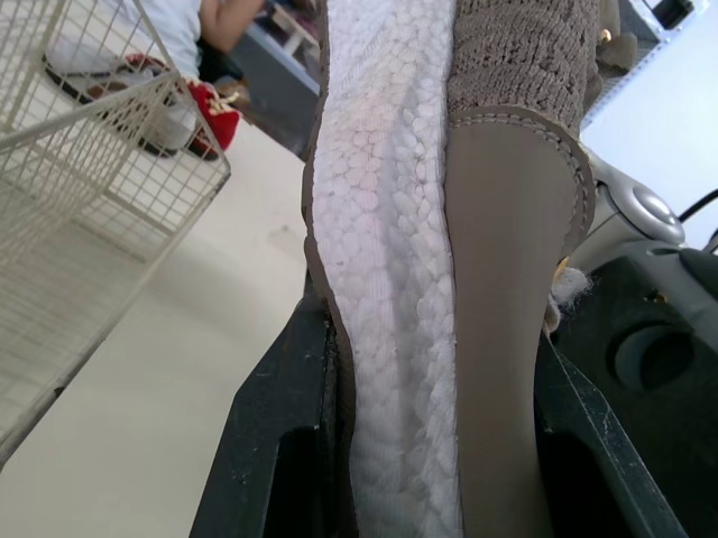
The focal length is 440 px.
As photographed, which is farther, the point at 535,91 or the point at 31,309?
the point at 31,309

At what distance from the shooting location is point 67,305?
0.945ft

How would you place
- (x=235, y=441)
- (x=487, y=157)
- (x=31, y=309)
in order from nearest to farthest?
(x=235, y=441)
(x=487, y=157)
(x=31, y=309)

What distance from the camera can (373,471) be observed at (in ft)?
0.202

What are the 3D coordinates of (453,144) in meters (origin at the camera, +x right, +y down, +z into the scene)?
(0.017, -0.023, 0.081)

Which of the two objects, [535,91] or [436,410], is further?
[535,91]

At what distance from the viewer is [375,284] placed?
6.4cm

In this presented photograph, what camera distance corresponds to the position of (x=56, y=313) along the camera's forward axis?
27.9 centimetres

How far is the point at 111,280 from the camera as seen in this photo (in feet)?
1.071

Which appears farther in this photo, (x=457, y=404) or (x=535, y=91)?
(x=535, y=91)

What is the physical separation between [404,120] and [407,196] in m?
0.020

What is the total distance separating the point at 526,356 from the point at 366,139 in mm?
43

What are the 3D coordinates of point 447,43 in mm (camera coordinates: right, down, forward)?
(18, -47, 92)

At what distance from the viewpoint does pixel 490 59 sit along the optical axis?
0.289 ft

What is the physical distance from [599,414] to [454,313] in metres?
0.024

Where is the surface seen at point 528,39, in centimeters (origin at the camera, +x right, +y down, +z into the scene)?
(3.4, -4.6, 8.9)

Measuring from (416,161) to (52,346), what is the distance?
0.923 ft

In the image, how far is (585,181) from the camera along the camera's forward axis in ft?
0.251

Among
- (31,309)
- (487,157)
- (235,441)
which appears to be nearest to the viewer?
(235,441)

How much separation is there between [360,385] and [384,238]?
22 millimetres

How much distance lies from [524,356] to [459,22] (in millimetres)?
73

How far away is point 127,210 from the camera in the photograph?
38.5cm

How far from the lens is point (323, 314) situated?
72 millimetres
